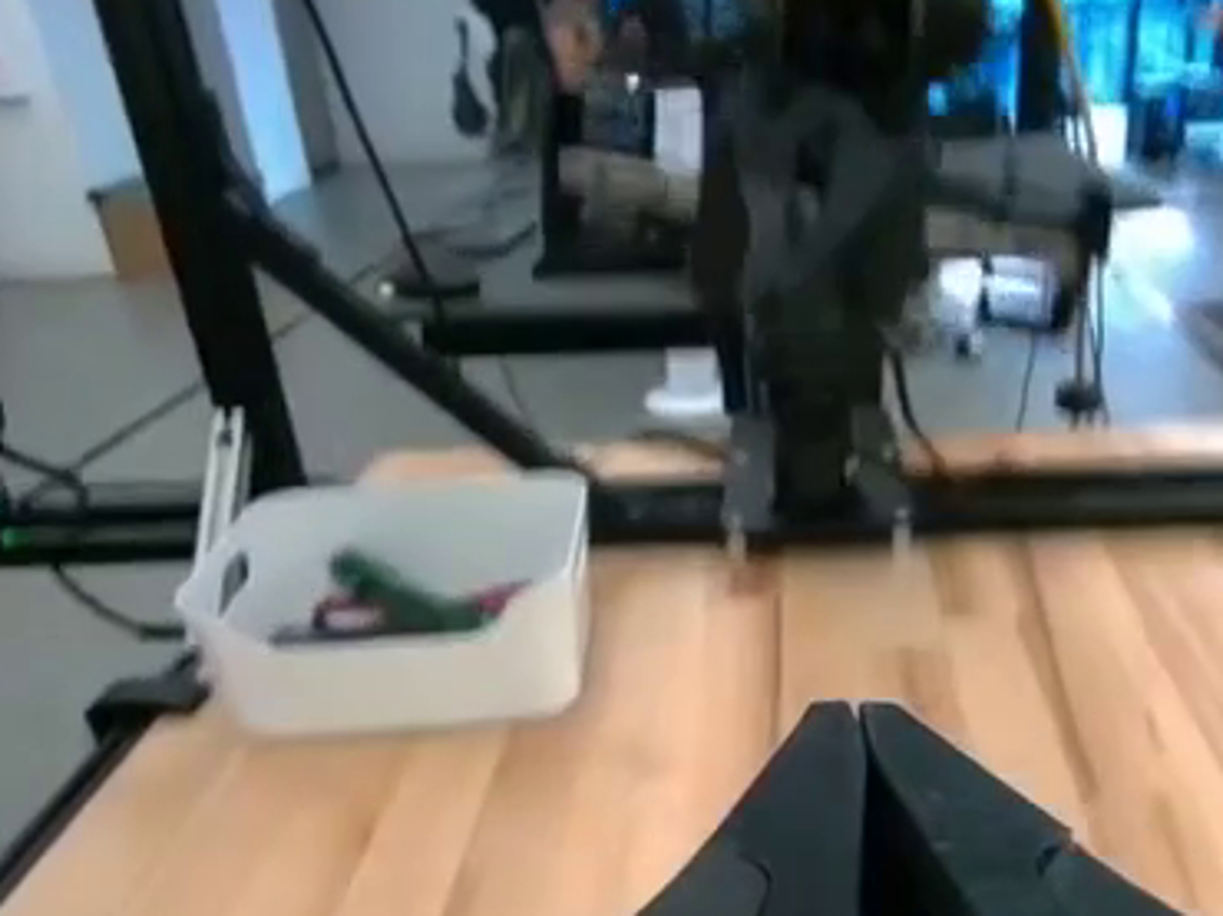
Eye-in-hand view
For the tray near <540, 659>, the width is 19.1 centimeters.
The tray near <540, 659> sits 53.7 centimeters from the camera.
